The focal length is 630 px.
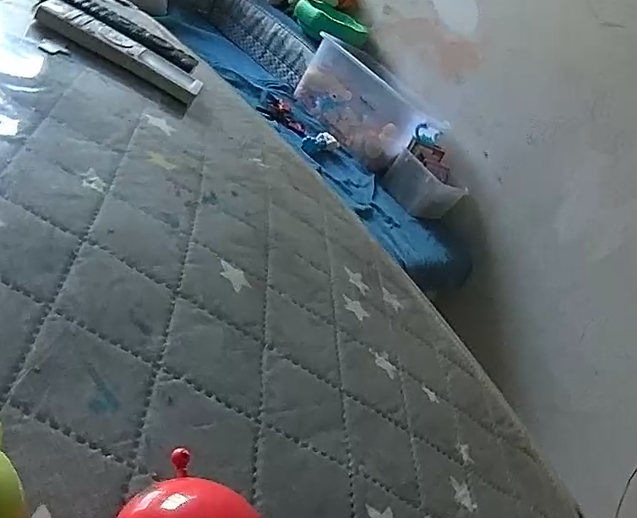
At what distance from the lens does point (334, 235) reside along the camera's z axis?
0.50m

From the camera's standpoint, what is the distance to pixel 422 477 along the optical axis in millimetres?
330

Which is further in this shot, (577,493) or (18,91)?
(577,493)

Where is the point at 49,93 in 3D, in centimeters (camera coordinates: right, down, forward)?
(-17.3, -11.8, 38.6)

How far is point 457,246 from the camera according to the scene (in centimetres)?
195.9

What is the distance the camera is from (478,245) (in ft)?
6.58

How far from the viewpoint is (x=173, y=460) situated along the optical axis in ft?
0.67

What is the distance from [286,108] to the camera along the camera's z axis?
1811mm

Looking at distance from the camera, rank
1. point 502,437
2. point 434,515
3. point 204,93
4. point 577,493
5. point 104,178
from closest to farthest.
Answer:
point 434,515 < point 104,178 < point 502,437 < point 204,93 < point 577,493

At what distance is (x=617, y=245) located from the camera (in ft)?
5.84

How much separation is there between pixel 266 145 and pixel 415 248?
1.13m

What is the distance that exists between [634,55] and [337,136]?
996 millimetres

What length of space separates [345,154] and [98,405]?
1.69 meters

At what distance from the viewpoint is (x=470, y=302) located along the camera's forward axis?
2.02m

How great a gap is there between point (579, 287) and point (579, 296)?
2.6 centimetres

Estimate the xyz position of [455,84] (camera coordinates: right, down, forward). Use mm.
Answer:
(472, -591, 2025)

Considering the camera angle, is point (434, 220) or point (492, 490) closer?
point (492, 490)

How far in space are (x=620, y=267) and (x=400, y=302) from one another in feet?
5.09

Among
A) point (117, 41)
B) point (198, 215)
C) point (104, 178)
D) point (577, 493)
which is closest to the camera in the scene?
point (104, 178)

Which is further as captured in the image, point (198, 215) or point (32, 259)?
point (198, 215)

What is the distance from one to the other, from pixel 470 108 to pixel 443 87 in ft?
0.38

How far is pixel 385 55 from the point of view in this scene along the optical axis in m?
2.14

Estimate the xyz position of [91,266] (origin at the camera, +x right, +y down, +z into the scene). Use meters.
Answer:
(-0.104, 0.002, 0.279)
